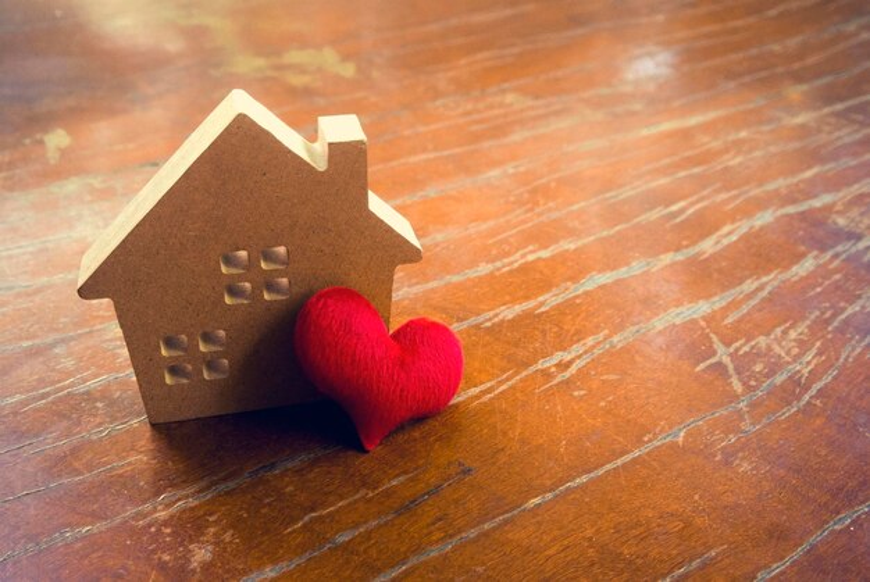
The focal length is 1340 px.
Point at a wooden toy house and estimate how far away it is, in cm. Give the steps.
Position in the image: (242, 257)
Opposite edges: (136, 377), (359, 124)
Size in the image = sqrt((359 - 136)**2 + (377 - 124)**2) = 337 px
Physical size ~ 9.0 cm
Distance = focal length * physical size / size in the image = 1340 * 9.0 / 337 = 35.8 cm
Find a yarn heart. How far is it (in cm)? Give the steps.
Position in the image: (375, 361)
Opposite edges: (296, 321), (450, 399)
Size in the image = sqrt((450 - 296)**2 + (399 - 321)**2) = 173 px
Physical size ~ 4.7 cm
Distance = focal length * physical size / size in the image = 1340 * 4.7 / 173 = 36.4 cm
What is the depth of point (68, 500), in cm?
35.8
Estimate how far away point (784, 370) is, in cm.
41.7
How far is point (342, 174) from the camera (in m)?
0.35
